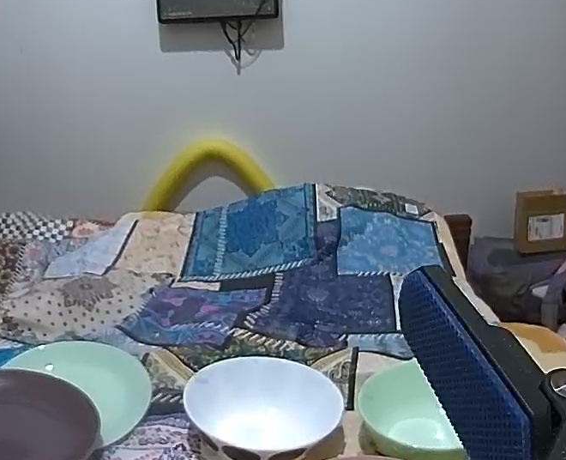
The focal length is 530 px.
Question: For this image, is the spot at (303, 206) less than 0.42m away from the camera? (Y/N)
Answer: N

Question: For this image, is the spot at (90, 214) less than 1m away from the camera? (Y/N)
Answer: N

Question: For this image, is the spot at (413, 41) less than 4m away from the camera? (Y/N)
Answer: Y

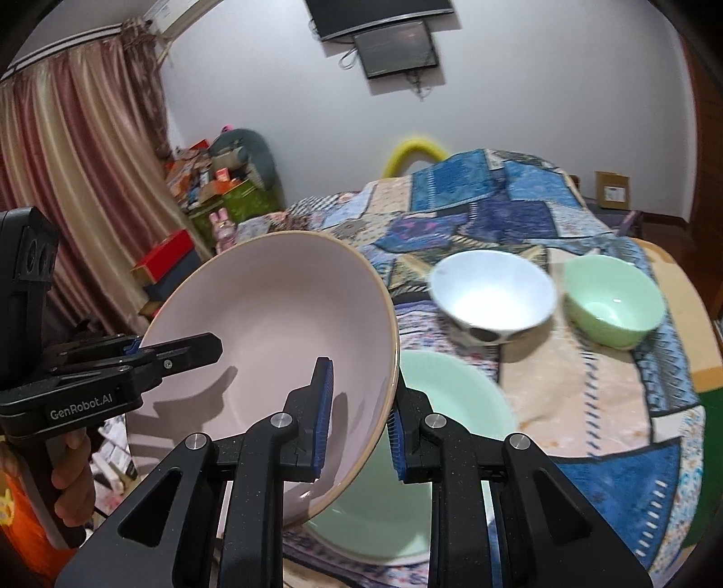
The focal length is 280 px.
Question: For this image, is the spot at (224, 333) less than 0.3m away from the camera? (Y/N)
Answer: Y

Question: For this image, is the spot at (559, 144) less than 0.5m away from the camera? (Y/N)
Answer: N

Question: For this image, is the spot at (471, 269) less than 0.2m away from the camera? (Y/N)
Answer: N

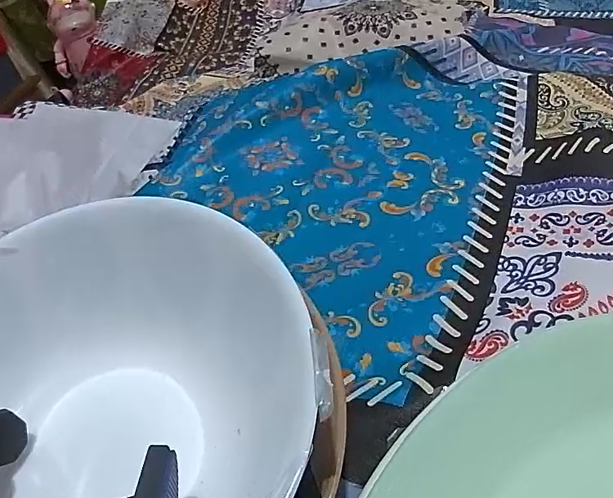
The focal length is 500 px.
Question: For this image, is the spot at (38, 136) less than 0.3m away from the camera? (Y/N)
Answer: N

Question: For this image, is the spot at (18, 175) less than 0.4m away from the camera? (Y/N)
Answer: N

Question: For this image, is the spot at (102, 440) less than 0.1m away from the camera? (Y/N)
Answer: N

